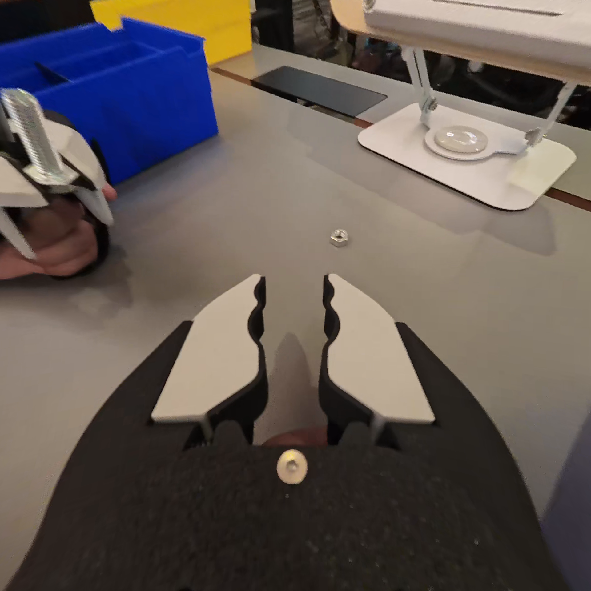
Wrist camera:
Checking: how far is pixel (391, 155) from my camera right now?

~31.8 centimeters

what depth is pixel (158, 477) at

~4.7 centimeters

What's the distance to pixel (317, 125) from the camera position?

~37.6 centimeters

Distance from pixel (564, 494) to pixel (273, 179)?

~35.3 centimeters

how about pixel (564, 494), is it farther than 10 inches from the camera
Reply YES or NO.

NO

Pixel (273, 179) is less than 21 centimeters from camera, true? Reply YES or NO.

NO

